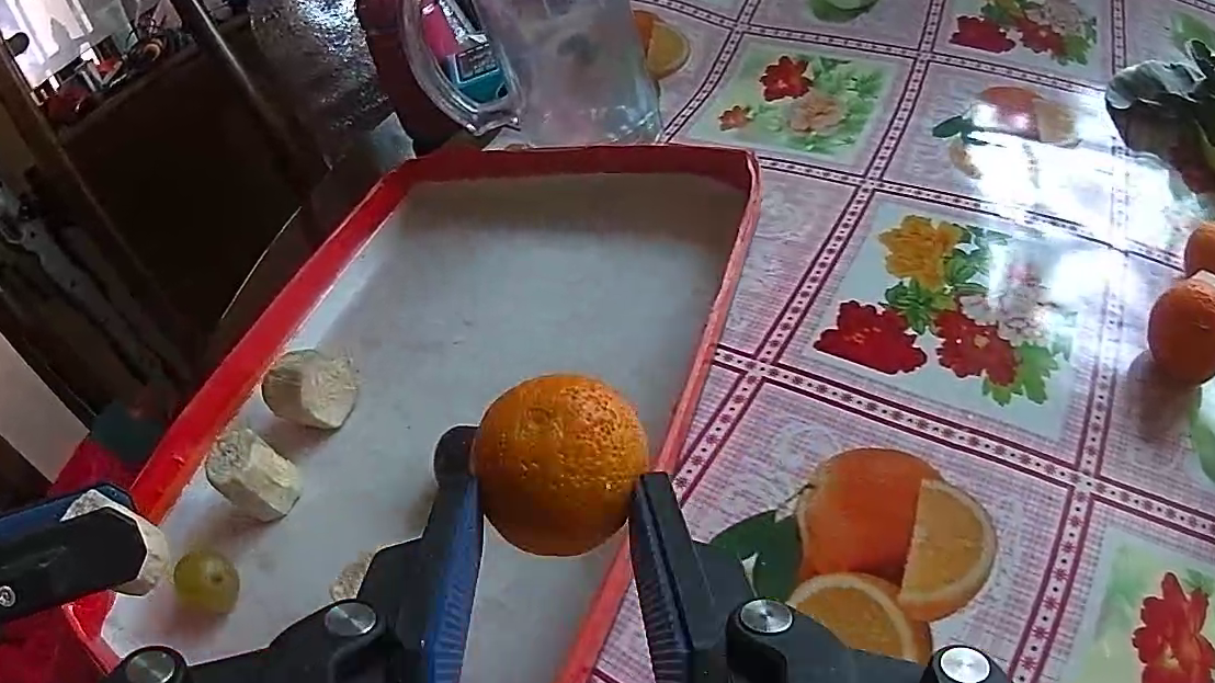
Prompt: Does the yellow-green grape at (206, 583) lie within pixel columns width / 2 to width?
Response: no

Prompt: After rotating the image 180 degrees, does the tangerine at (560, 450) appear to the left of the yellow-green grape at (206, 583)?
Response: yes

